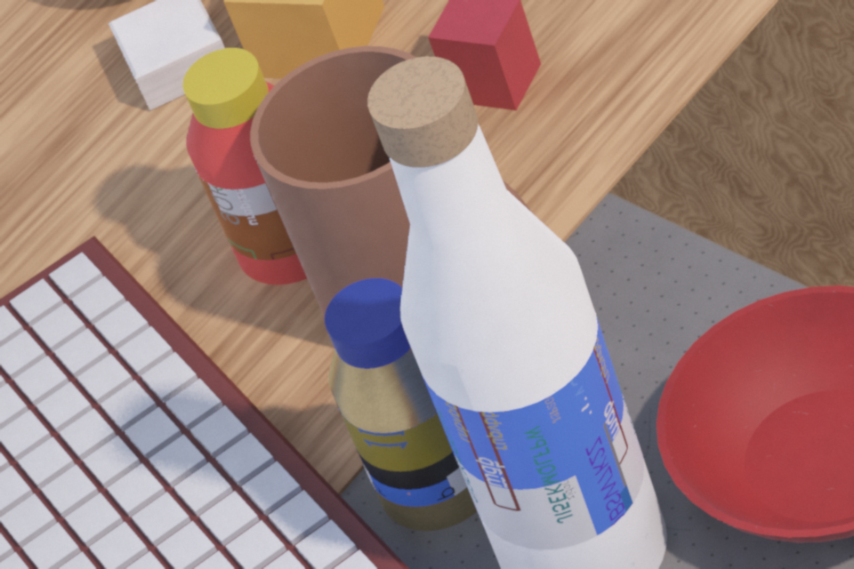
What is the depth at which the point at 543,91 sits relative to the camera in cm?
120.8

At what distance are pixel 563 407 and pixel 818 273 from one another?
949 mm

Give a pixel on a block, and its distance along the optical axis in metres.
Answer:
(165, 45), 1.254 metres

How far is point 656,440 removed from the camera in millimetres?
1075

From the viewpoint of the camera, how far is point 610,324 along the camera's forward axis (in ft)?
3.668

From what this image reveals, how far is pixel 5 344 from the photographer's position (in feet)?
3.829

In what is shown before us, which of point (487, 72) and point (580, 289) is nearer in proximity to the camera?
point (580, 289)

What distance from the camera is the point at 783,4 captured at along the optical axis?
168.9 centimetres

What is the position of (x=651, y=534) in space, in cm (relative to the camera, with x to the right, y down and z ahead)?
(7.8, 8.7, 102.6)

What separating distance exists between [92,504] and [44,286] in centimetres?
12.0

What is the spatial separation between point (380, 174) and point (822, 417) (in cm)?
18.0

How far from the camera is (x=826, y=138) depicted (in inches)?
69.24

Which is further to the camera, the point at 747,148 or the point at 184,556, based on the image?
the point at 747,148

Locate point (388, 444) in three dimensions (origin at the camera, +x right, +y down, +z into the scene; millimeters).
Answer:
(-14, 56, 1038)

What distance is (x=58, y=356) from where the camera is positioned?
115.5 cm

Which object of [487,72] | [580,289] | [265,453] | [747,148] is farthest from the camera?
[747,148]

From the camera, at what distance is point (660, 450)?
103.1 centimetres

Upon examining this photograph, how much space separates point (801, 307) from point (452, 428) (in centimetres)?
16.0
